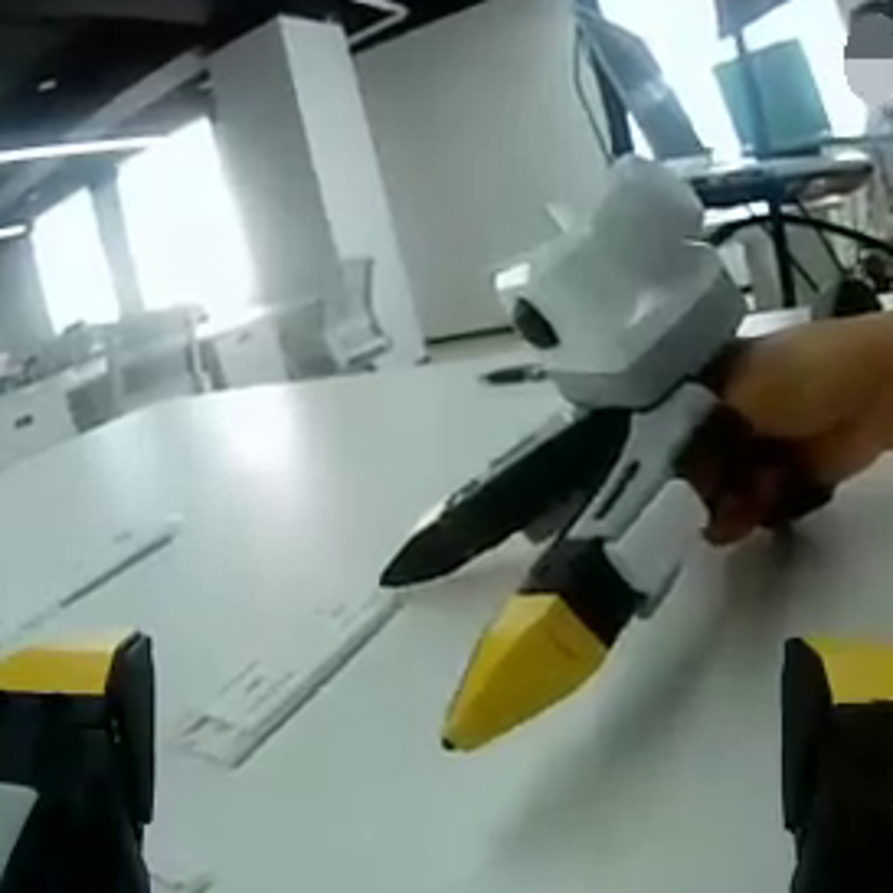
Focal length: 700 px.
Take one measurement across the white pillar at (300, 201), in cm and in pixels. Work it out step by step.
Physical span ≈ 95.1 cm
Edges: (242, 217), (382, 181)
Span in the image = sqrt((382 - 242)^2 + (217 - 181)^2) = 145 px
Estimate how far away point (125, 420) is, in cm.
101.4
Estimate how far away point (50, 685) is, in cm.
8.2
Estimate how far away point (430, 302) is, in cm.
503.2
